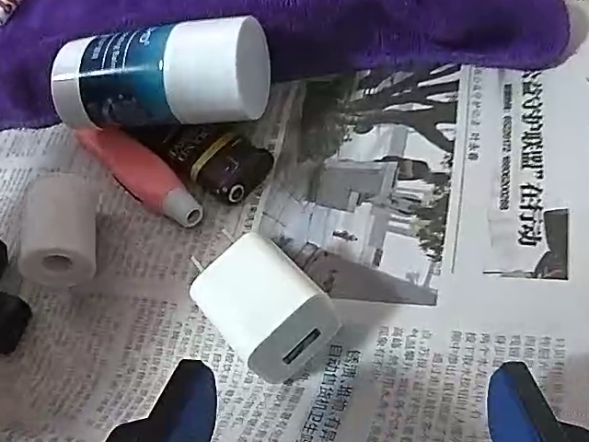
**Question:** In this wrist-camera shot, is the pink tube to the right or the left of the white charger cube at [267, 307]? Answer in JSON.
**Answer:** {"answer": "left"}

**Question:** Which way in the image, up or down, should the robot move the pink tube to put it at the white-and-blue bottle at [161, 72]? Answer in JSON.
**Answer:** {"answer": "up"}

**Question:** Quick one: in the image, is the small white roll right of the dark bottle at [216, 159] or left of it? Answer in JSON.
**Answer:** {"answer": "left"}

